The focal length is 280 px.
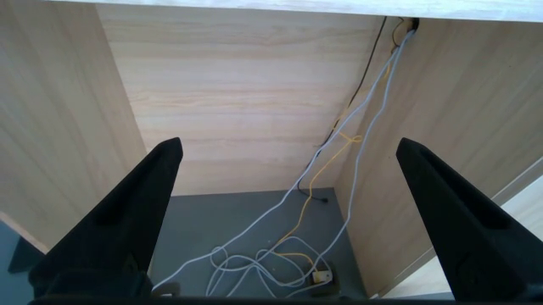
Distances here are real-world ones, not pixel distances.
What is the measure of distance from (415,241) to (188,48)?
765mm

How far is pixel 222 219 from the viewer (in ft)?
3.682

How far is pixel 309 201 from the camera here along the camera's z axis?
3.947ft

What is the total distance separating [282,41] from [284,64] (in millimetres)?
66

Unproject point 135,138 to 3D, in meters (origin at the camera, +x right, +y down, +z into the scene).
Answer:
(-0.392, -0.082, 0.850)

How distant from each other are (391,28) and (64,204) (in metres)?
0.820

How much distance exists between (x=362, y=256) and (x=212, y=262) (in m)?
0.531

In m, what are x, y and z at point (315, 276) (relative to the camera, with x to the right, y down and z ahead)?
(0.160, 0.389, 1.037)

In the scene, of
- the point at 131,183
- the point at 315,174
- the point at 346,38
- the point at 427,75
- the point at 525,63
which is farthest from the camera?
the point at 315,174

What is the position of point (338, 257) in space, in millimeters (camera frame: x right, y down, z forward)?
(256, 337, 1089)

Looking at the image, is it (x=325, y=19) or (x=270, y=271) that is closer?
(x=325, y=19)

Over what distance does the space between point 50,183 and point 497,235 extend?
57.1 cm

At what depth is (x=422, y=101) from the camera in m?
0.707

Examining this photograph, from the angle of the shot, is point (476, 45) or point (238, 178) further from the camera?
point (238, 178)

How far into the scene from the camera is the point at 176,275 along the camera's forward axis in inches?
39.16

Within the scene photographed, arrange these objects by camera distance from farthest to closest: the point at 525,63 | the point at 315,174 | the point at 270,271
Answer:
the point at 315,174 → the point at 270,271 → the point at 525,63

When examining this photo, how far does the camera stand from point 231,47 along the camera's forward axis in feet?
2.439

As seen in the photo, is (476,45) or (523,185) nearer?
(523,185)

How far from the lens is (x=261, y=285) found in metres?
1.011

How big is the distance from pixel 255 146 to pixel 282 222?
329 mm

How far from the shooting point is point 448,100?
63.3cm

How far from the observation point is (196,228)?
1.092 meters

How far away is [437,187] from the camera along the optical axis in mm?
102
